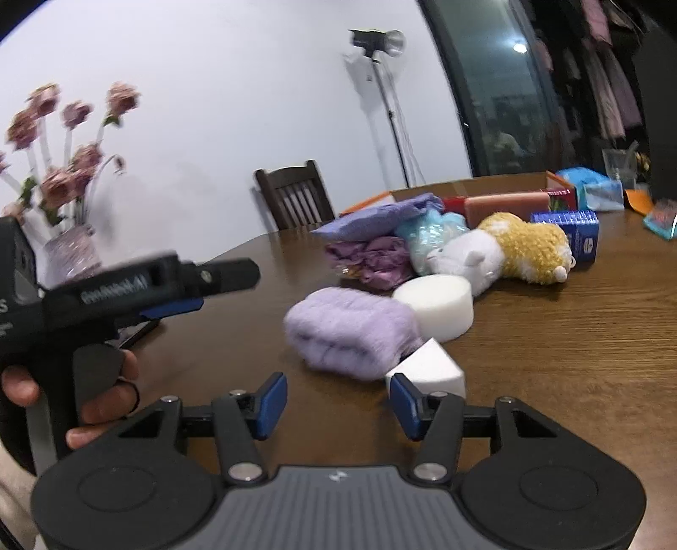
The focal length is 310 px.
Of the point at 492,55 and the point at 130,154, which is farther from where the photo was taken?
the point at 492,55

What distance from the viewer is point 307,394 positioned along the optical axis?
8.13 inches

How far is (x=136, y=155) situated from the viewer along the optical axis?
0.67 meters

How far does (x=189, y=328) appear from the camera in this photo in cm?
39.6

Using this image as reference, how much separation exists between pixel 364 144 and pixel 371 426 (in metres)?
1.97

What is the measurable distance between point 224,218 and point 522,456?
1.05 metres

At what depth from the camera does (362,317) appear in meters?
0.20

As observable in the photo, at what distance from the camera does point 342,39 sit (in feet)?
5.13

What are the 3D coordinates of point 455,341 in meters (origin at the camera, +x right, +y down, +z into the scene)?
(0.083, 0.026, 0.214)

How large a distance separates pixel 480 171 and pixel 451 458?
210.5cm

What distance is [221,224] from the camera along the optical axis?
3.127 ft

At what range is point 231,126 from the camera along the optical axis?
948 millimetres

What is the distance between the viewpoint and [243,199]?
1024 mm

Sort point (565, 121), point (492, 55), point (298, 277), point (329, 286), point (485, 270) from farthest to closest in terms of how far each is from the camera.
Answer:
point (565, 121) → point (492, 55) → point (298, 277) → point (329, 286) → point (485, 270)

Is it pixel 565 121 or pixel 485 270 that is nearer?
pixel 485 270

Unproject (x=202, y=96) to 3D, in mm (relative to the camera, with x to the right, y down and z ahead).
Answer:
(-468, -709, 821)

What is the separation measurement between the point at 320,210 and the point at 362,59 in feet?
4.19

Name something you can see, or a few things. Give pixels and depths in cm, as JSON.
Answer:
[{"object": "chair", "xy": [295, 198], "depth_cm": 119.8}, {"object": "white wedge sponge", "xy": [427, 368], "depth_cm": 16.4}, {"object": "brown table", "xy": [571, 360], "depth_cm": 15.4}, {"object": "folded fluffy lilac towel", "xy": [350, 334], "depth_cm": 19.4}, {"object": "blue box", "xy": [575, 233], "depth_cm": 24.2}, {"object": "round white sponge", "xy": [436, 305], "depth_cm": 20.3}]
